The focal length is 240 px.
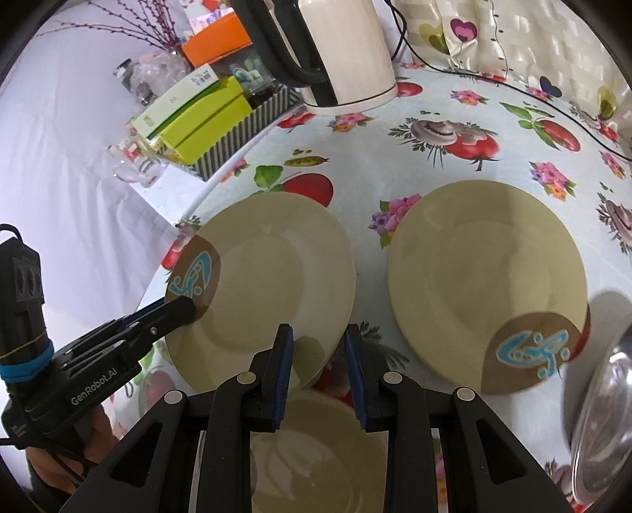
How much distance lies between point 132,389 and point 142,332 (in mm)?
181

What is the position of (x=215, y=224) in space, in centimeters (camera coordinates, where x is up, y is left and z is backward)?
(3.5, 7.8, -17.8)

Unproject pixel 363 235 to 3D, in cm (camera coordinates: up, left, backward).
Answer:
(2.5, -3.7, -18.3)

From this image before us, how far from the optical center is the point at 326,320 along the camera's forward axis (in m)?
0.123

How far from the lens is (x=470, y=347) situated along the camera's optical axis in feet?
0.365

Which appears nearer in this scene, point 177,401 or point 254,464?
point 177,401

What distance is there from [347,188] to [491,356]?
0.177m

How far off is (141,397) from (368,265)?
28.2 cm

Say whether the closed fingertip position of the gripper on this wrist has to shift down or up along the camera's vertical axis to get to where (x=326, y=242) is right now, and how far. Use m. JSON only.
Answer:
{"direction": "up", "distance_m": 0.052}

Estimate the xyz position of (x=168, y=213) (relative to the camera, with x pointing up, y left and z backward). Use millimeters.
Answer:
(88, 234, -332)

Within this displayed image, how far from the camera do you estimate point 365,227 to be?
185mm

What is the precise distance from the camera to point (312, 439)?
0.126m

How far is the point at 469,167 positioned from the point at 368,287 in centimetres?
14.8

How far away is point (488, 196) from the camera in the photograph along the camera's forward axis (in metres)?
0.141

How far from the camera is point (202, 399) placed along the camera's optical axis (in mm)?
68

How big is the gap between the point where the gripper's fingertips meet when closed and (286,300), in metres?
0.029

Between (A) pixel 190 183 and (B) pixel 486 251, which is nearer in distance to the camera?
(B) pixel 486 251

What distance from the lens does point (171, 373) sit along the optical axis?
0.194 metres

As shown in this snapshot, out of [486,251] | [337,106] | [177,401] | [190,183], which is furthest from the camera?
[190,183]

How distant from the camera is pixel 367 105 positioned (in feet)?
0.855

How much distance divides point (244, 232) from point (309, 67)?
0.739 ft

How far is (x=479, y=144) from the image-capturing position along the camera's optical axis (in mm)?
182

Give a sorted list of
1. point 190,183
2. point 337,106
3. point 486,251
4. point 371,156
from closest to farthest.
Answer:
1. point 486,251
2. point 371,156
3. point 337,106
4. point 190,183

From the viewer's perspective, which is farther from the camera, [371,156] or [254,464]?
[371,156]

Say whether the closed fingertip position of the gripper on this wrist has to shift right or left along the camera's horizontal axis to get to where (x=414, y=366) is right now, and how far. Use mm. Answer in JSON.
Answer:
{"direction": "right", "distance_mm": 59}

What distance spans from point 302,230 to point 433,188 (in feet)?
0.387

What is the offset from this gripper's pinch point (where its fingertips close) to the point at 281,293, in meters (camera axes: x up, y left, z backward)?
(0.021, 0.021, -0.017)
